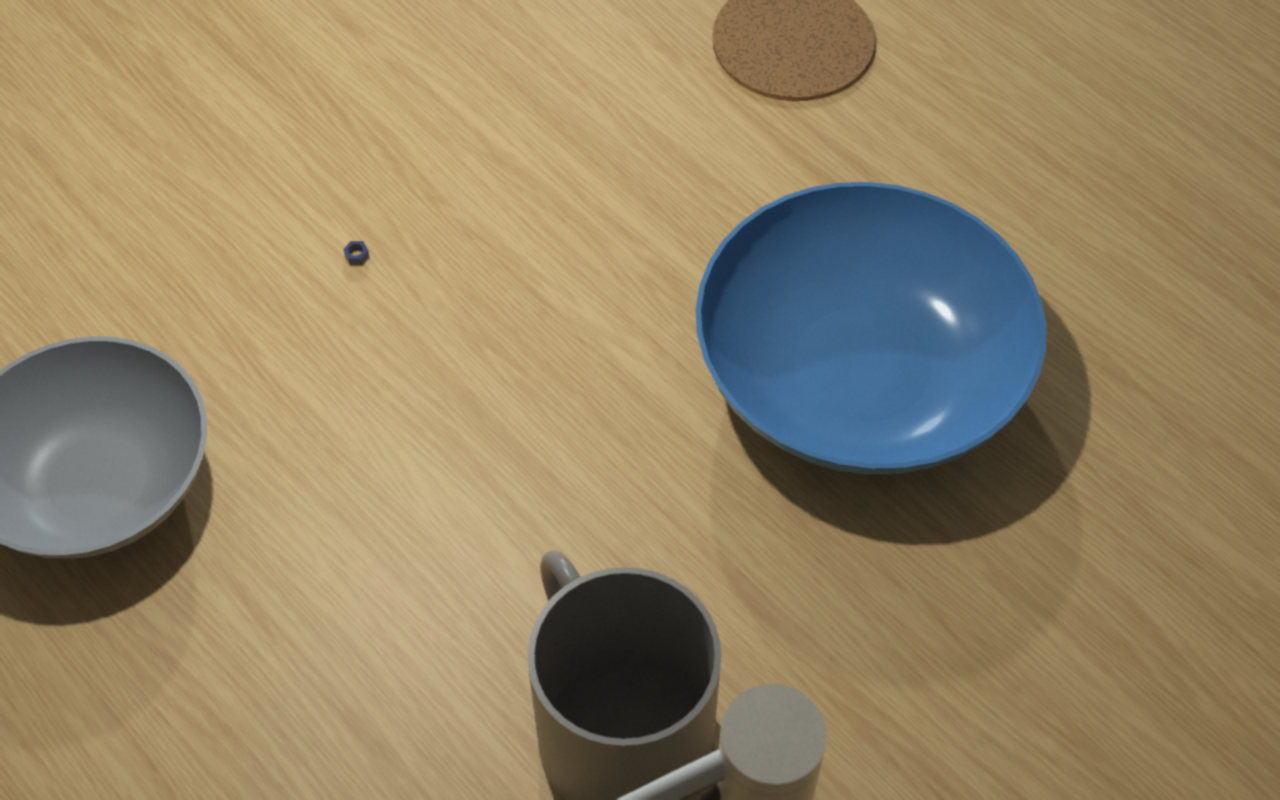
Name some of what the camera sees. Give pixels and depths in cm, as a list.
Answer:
- bowl (870, 327): 102.0 cm

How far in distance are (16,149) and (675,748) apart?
585 millimetres

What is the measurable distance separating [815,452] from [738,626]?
98 millimetres

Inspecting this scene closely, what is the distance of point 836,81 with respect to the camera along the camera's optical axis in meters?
1.122

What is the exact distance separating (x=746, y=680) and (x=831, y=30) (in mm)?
453

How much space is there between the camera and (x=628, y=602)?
0.853m

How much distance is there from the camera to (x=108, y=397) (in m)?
0.985

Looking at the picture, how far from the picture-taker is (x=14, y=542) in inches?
36.04

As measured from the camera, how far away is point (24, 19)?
1157mm

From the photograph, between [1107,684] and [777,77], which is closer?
[1107,684]

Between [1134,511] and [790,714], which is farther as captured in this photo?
[1134,511]

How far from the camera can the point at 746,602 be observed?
3.055 feet

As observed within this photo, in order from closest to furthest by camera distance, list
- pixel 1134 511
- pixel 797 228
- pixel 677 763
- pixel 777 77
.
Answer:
pixel 677 763 < pixel 1134 511 < pixel 797 228 < pixel 777 77

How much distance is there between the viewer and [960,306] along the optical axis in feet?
3.337

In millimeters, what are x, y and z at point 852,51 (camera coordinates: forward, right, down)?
(1135, 135, -221)

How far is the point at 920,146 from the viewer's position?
109.8 cm

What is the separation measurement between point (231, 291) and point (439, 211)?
0.131 metres

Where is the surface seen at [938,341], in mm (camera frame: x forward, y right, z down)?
(1014, 169, -33)
